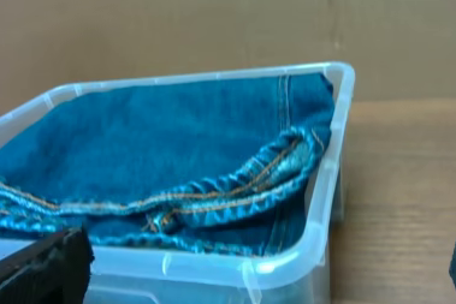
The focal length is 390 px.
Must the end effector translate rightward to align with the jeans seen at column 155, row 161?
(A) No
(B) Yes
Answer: A
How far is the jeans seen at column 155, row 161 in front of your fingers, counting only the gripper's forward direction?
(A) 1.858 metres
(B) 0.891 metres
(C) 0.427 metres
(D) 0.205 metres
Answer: D
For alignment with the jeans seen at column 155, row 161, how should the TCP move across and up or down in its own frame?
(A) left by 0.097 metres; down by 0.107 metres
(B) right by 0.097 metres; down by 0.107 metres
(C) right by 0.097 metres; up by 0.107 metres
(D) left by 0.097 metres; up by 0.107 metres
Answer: A
